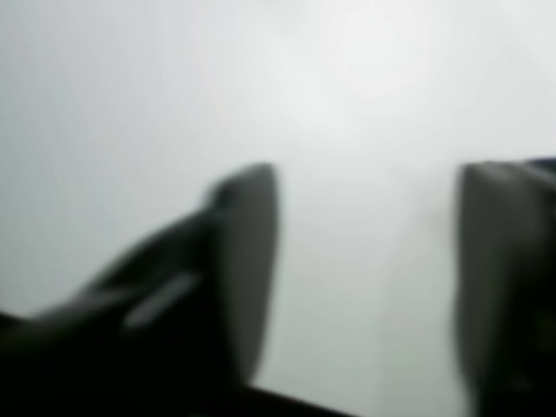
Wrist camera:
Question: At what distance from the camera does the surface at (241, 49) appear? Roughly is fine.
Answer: approx. 232 mm

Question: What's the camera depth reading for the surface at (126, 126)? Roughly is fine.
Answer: approx. 220 mm

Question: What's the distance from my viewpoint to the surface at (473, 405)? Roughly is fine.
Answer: approx. 210 mm

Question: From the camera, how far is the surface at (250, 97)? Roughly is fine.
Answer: approx. 228 mm

